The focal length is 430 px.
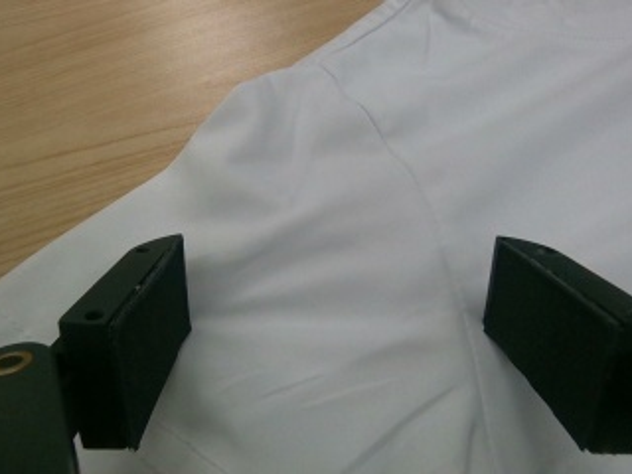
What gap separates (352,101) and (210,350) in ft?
0.296

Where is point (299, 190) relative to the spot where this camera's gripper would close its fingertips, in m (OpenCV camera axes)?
(-0.010, -0.021, 0.009)

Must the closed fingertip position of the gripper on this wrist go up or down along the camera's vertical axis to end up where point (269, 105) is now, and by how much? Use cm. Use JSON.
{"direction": "up", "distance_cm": 5.0}

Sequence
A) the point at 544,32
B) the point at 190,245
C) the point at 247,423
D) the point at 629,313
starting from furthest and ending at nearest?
the point at 544,32 → the point at 190,245 → the point at 247,423 → the point at 629,313

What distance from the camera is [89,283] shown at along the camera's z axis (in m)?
0.106

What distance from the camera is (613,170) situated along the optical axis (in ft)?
0.427

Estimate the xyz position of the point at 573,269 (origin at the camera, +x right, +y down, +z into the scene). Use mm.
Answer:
(44, 6, 75)

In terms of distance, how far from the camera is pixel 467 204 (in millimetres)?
122

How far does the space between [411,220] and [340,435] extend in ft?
0.191

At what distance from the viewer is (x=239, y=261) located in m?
0.111

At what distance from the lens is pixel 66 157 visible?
0.126 m

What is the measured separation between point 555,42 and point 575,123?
0.041m

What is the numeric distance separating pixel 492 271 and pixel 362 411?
1.61 inches

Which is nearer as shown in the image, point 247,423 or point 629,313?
point 629,313

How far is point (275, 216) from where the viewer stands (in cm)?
11.8

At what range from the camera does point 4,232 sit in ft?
0.370

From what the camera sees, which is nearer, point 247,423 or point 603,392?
point 603,392

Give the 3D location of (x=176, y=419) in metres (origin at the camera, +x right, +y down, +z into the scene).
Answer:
(-0.030, 0.040, 0.091)

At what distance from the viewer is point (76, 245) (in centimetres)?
11.1

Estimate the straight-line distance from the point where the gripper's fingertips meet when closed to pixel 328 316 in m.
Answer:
0.015

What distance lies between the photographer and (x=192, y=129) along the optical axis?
0.438 feet

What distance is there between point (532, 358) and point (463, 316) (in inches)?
1.11

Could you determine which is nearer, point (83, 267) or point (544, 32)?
point (83, 267)

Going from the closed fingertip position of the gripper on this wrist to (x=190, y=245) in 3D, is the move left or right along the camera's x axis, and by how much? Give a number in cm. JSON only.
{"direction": "left", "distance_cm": 3.9}

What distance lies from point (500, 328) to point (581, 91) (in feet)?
0.324

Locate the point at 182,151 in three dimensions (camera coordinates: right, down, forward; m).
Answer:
(-0.041, -0.026, 0.129)

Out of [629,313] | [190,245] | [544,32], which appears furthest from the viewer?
[544,32]
